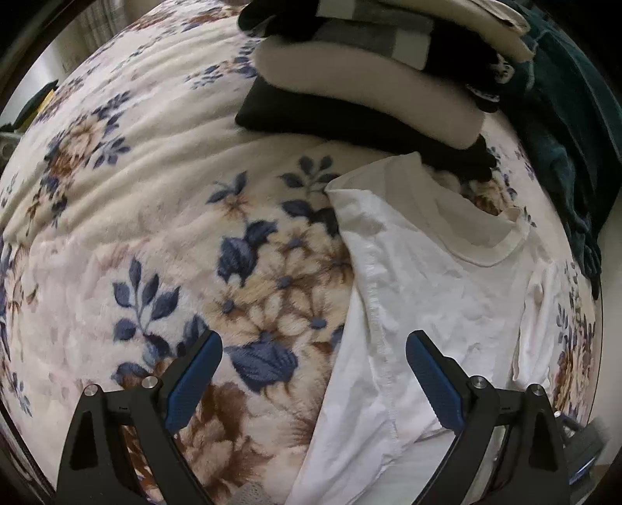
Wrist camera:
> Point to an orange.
I don't see the orange anywhere in the frame.
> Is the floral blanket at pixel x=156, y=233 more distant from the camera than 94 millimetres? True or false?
true
